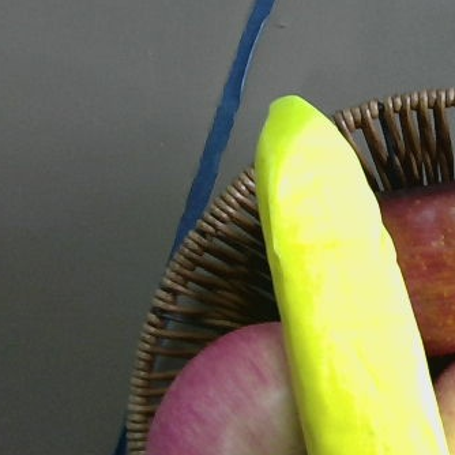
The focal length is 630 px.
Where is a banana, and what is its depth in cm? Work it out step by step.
Pixel: (363, 390)
Edge pixels: (280, 317), (405, 289)
Span in the image = sqrt((405 - 280)^2 + (317 - 289)^2) = 128 px
Real span: about 3.4 cm
Depth = focal length * real span / span in the image = 630 * 3.4 / 128 = 16.7 cm
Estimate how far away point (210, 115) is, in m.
0.289
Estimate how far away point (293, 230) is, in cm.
17.0
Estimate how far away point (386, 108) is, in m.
0.228
